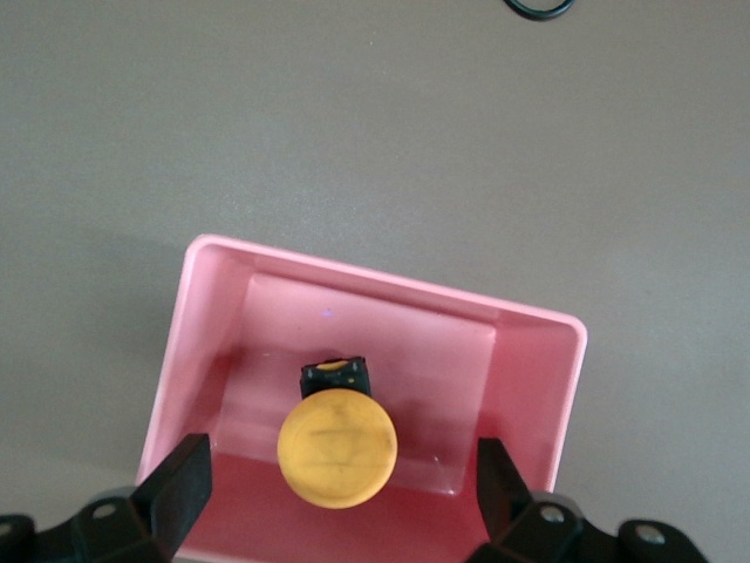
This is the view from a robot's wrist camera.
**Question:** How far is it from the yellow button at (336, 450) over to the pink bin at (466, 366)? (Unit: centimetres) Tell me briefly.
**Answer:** 10.4 centimetres or so.

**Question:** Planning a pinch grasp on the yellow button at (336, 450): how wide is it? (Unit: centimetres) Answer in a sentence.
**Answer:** I'd put it at 3.8 centimetres.

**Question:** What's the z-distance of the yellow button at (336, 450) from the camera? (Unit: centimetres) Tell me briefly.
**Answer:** Around 14.4 centimetres.

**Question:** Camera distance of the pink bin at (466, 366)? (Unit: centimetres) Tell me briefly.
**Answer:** Approximately 23.0 centimetres.

